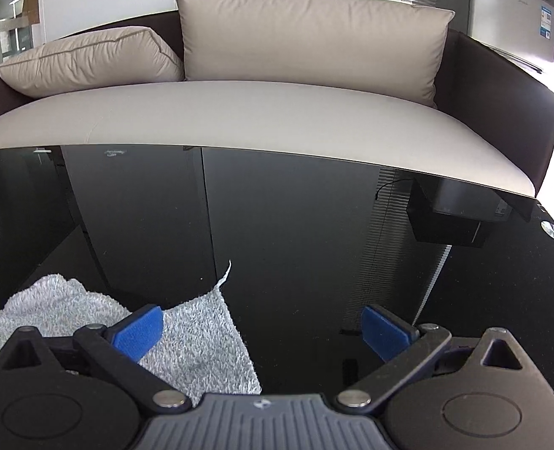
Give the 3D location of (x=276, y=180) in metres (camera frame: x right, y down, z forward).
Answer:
(-0.001, -0.046, 0.319)

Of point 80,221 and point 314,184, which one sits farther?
point 314,184

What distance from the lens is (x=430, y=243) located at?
24.1cm

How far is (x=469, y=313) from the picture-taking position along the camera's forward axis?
18.0 centimetres

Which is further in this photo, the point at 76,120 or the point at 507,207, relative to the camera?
the point at 76,120

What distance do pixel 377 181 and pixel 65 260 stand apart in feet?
1.025

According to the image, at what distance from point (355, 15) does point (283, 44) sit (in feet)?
0.841

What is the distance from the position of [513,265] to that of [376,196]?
0.152 meters

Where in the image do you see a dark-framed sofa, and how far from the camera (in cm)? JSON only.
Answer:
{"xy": [222, 119], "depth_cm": 59.6}

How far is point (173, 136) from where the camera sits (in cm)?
52.8

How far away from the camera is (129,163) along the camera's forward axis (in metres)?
0.356

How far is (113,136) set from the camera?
1.780 ft

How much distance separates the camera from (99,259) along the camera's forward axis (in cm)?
21.6

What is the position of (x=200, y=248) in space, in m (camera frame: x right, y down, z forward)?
(-0.058, 0.017, 0.230)

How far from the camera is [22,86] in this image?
97.9cm

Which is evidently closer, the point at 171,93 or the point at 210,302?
the point at 210,302

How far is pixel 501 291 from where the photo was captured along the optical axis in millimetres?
195

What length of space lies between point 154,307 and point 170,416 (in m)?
0.071
